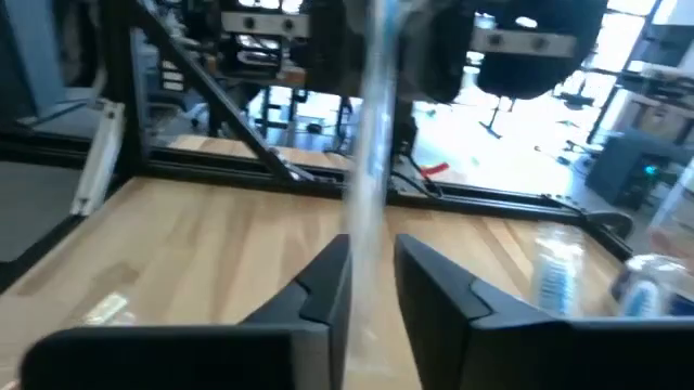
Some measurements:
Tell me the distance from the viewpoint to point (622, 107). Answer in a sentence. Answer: Along the camera's viewing axis, point (622, 107) is 334.1cm out.
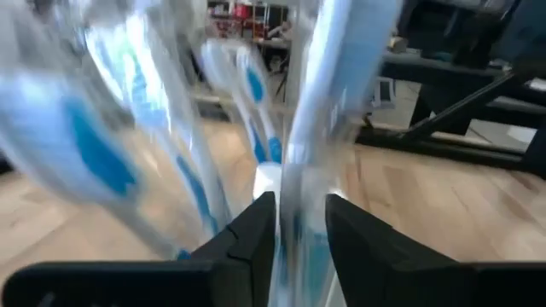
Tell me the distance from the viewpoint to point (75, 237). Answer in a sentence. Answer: Along the camera's viewing axis, point (75, 237) is 25.5cm out.
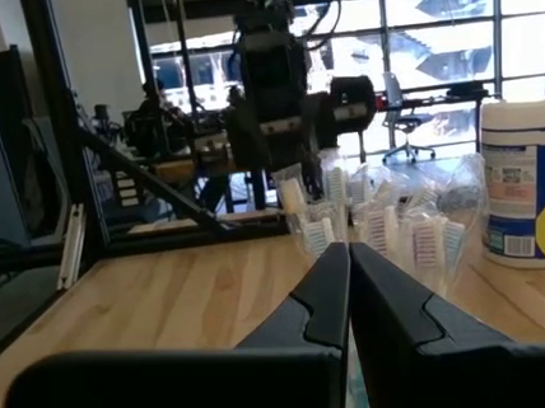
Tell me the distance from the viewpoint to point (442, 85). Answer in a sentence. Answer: Along the camera's viewing axis, point (442, 85) is 436.1cm out.
